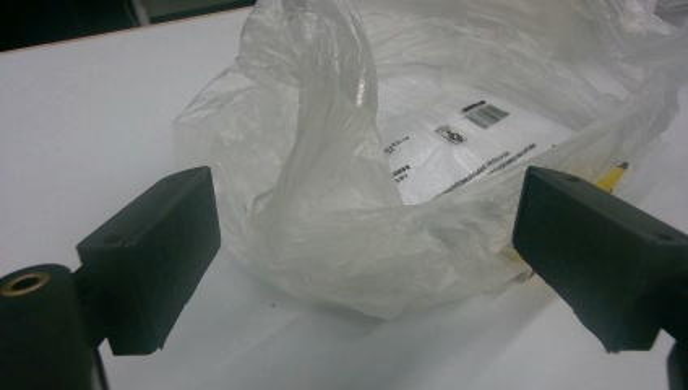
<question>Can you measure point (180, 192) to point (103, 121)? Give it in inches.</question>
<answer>The estimated distance from point (103, 121) to point (180, 192) is 8.8 inches.</answer>
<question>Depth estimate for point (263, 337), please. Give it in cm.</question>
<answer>Looking through the camera, point (263, 337) is about 15.2 centimetres away.</answer>
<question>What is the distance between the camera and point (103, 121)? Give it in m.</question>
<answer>Point (103, 121) appears at a camera distance of 0.253 metres.</answer>
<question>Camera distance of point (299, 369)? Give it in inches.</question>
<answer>In camera coordinates, point (299, 369) has a depth of 5.6 inches.</answer>
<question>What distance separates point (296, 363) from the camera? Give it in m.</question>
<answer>Point (296, 363) sits 0.145 metres from the camera.</answer>
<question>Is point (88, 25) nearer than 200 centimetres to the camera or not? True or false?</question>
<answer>True.</answer>
